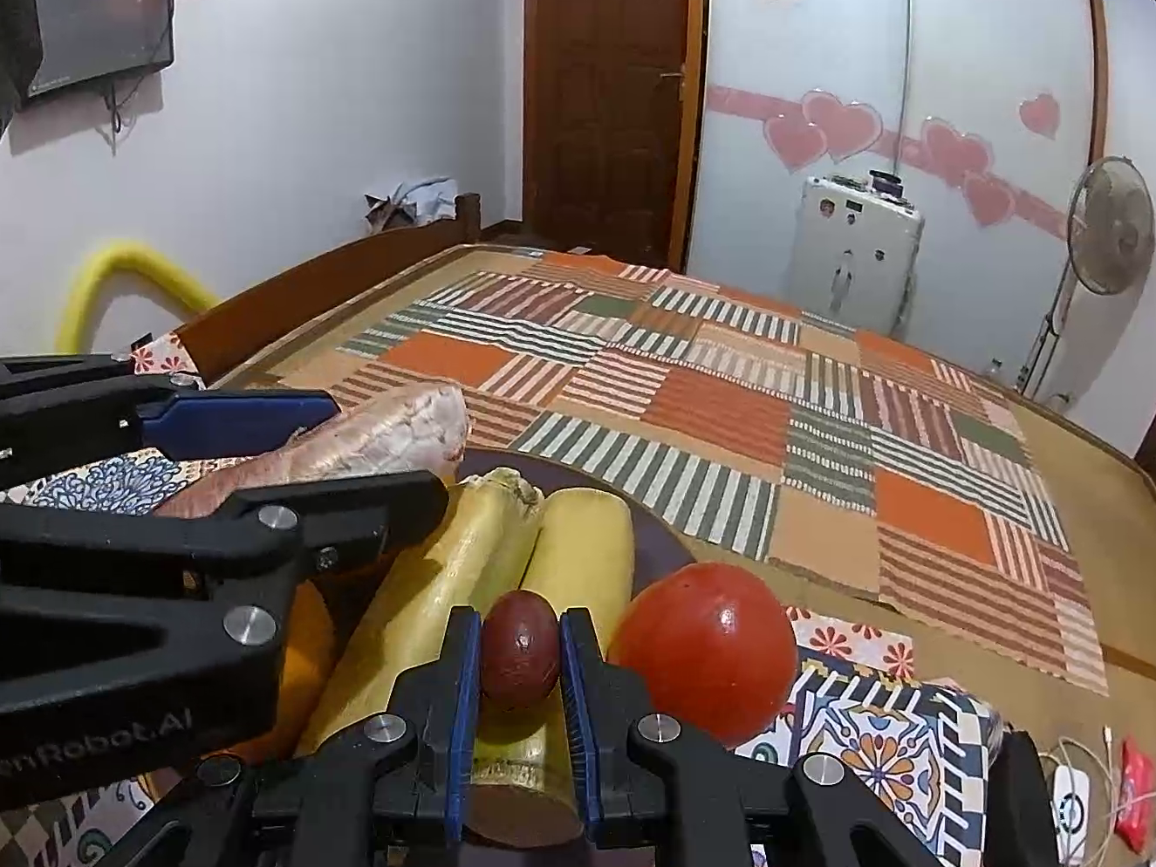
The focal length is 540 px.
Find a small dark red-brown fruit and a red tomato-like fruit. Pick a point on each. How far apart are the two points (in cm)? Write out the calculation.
Small dark red-brown fruit: pixel (516, 639), depth ~ 11.3 cm
Red tomato-like fruit: pixel (710, 639), depth ~ 11.2 cm
Difference in the image plane ~ 4.3 cm
Depth difference = 11.3 - 11.2 = 0.1 cm
Total distance = sqrt(difference in the image plane**2 + depth difference**2) = sqrt(4.3**2 + 0.1**2) = 4.3 cm
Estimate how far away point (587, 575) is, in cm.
15.3
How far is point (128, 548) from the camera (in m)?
0.061
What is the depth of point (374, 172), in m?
1.639
